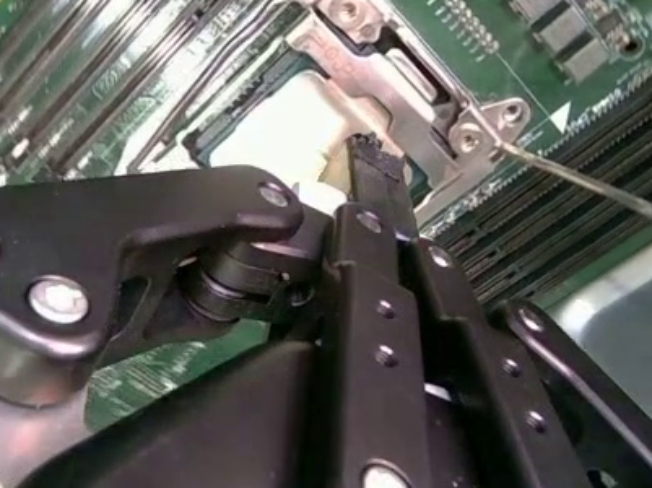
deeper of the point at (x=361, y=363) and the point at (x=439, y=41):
the point at (x=439, y=41)
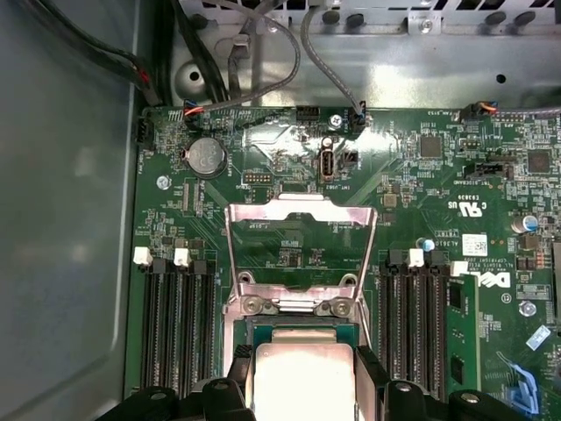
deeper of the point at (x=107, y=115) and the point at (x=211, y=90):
the point at (x=211, y=90)
